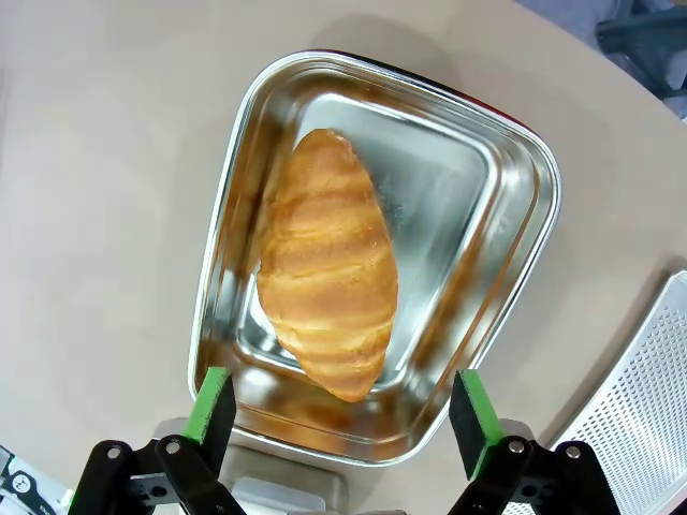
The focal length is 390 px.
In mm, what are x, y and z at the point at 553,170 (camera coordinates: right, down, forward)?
(78, -36, 129)

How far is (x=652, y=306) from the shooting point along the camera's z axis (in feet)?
0.665

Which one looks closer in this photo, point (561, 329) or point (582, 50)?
point (582, 50)

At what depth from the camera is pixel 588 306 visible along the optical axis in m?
0.212

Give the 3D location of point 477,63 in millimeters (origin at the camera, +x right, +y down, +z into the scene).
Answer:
(65, -98, 164)

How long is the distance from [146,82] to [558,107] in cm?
21.8

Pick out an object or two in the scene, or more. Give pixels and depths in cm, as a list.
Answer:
- open steel container (505, 205): 17.3 cm
- bread (327, 309): 16.8 cm

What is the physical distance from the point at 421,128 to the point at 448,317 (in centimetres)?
9.9

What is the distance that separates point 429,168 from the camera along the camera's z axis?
184mm

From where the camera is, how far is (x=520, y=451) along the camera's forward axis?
84 mm

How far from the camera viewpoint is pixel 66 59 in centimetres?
16.6

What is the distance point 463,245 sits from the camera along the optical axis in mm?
198

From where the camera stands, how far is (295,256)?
16.7cm

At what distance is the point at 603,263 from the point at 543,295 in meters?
0.045

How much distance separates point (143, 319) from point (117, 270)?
0.037 m

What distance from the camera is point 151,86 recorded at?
0.175m

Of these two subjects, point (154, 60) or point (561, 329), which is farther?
point (561, 329)

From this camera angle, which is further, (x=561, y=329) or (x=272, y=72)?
(x=561, y=329)
